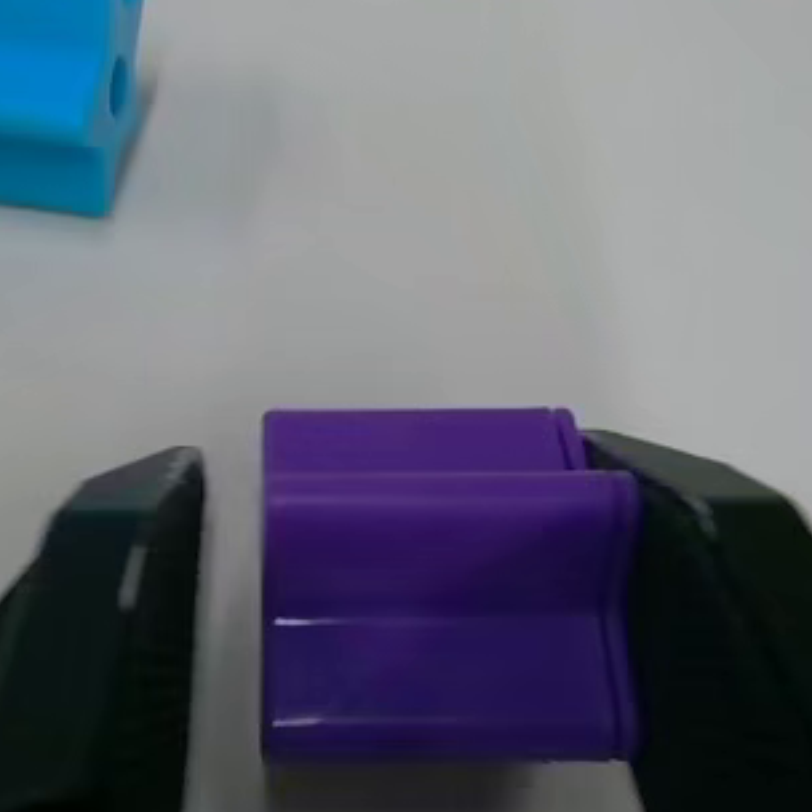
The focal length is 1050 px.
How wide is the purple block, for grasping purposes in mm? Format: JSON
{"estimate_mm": 29}

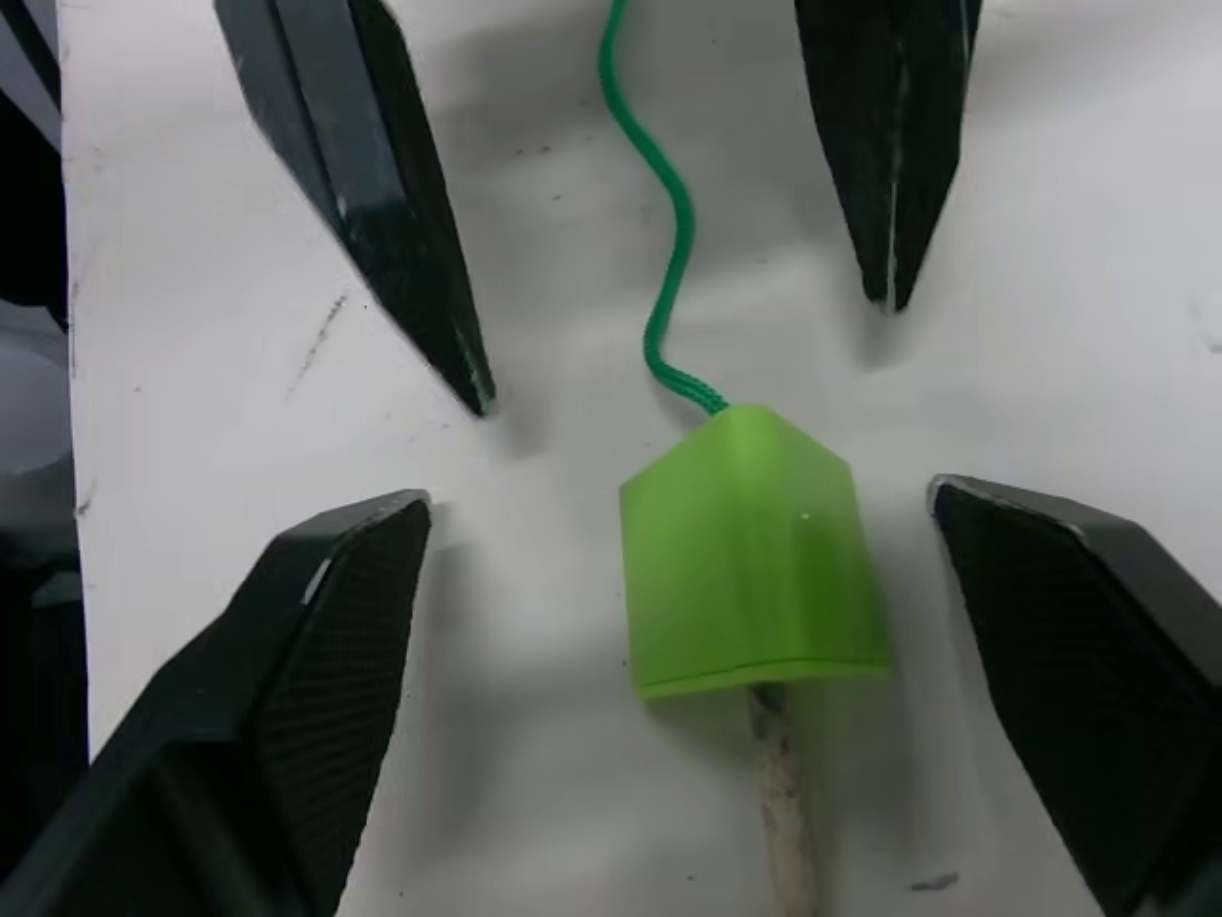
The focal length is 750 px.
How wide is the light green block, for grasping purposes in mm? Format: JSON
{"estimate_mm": 31}

